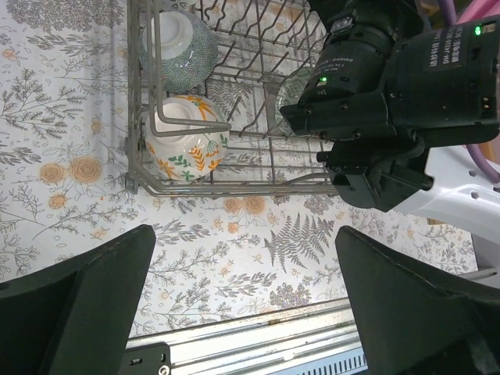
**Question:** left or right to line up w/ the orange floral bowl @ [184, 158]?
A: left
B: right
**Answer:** A: left

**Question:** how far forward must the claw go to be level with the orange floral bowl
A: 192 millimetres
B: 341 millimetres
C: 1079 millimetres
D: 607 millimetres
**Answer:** A: 192 millimetres

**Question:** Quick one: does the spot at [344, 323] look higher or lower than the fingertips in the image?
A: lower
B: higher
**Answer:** A: lower

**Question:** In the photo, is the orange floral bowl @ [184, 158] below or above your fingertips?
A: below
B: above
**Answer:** B: above

